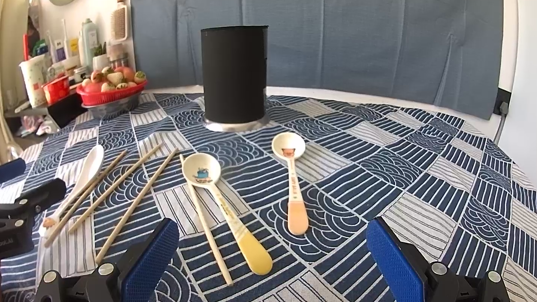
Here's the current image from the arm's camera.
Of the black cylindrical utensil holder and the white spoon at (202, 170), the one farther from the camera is the black cylindrical utensil holder.
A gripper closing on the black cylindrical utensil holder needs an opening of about 9.9cm.
